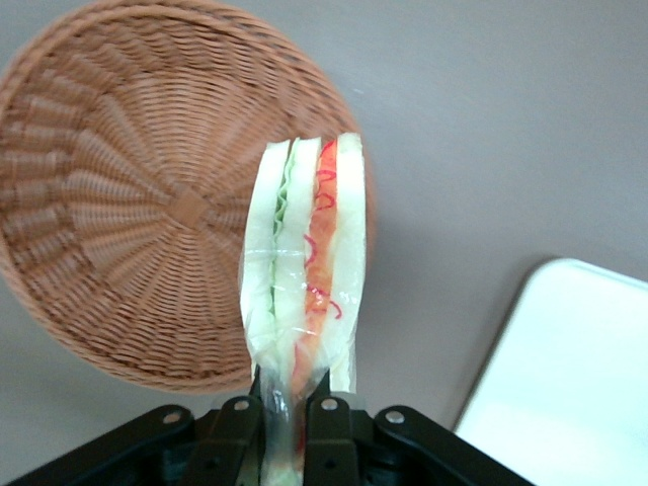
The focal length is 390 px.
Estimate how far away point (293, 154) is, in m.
0.186
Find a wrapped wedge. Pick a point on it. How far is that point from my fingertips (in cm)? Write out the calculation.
Where the fingertips would meet: pixel (297, 374), depth ≈ 16.3 cm
Wrapped wedge: pixel (304, 273), depth ≈ 15.8 cm
Forward = object depth - fingertip depth = 15.8 - 16.3 = -0.5 cm
Right of the fingertips ≈ 0.3 cm
Down from the fingertips ≈ -4.2 cm
Straight-line distance = √(forward² + right² + down²) = √((-0.5)² + 0.3² + (-4.2)²) = 4.2 cm
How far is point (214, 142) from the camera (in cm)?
31.5
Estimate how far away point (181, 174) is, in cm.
32.2
